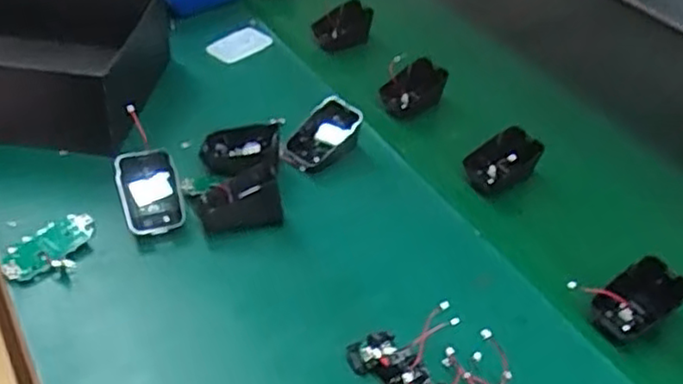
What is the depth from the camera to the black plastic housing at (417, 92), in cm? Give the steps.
Edges: (385, 110), (447, 70)
Actual size across the view ≈ 7.7 cm
Size in the image = √((447 − 385)² + (110 − 70)²) = 74 px
Focal length ≈ 690 px
Depth = focal length × actual size / size in the image = 690 × 7.7 / 74 = 71.8 cm
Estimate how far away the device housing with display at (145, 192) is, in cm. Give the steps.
Edges: (139, 151), (161, 234)
Actual size across the view ≈ 7.0 cm
Size in the image = √((161 − 139)² + (234 − 151)²) = 86 px
Depth = focal length × actual size / size in the image = 690 × 7.0 / 86 = 56.2 cm
